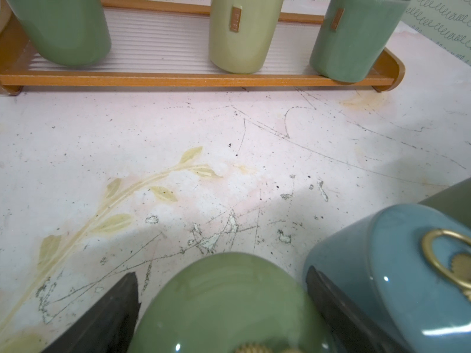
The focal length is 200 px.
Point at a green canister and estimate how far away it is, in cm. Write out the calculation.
Pixel: (359, 23)
Endpoints: (324, 21), (384, 45)
Size in pixels = √((384 - 324)² + (45 - 21)²) = 65 px
Real size ≈ 7.4 cm
Depth = focal length · real size / size in pixels = 200 · 7.4 / 65 = 22.8 cm
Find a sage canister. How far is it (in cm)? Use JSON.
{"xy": [243, 21], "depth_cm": 20.4}
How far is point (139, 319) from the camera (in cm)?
12.8
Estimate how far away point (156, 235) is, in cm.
15.6
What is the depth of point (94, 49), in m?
0.212
